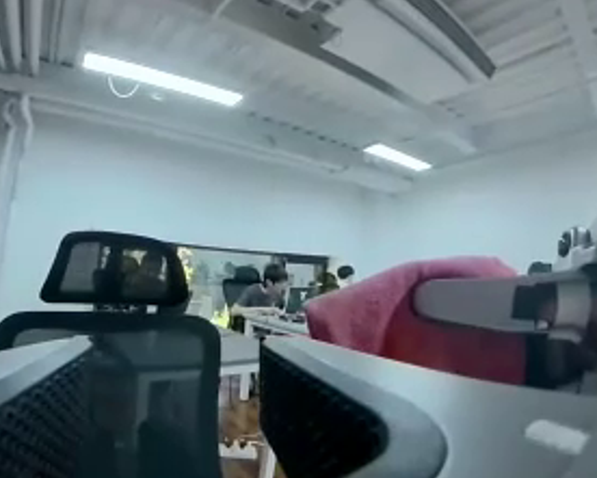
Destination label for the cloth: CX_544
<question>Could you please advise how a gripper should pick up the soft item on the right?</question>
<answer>Pinch a fold gently and lift</answer>
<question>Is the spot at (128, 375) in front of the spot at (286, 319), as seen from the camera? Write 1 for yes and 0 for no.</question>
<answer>1</answer>
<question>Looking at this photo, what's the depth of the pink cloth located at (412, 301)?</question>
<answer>~0.23 m.</answer>
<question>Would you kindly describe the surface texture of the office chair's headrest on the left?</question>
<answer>It has a dark, see-through mesh texture.</answer>
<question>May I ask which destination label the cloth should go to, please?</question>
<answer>CX_544</answer>
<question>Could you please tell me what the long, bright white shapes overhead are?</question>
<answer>They are ceiling lights.</answer>
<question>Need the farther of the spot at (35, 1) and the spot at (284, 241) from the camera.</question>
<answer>The spot at (284, 241).</answer>
